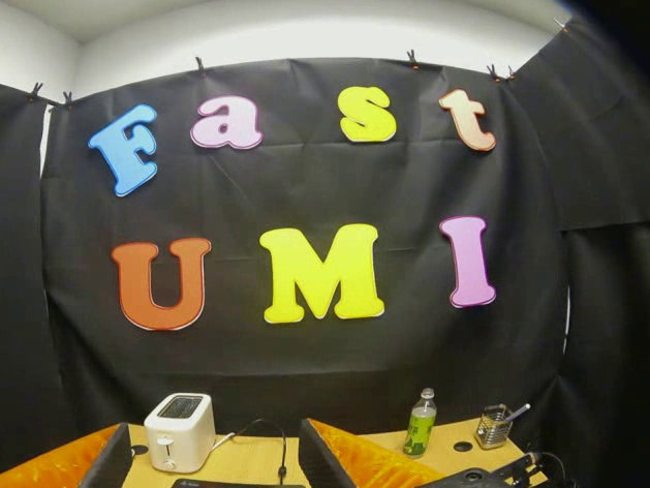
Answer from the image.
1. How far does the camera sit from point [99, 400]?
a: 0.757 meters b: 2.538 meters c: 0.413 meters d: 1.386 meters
a
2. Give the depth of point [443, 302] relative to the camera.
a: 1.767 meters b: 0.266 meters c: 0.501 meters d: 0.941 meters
d
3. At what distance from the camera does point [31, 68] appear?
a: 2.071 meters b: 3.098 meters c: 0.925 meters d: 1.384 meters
c
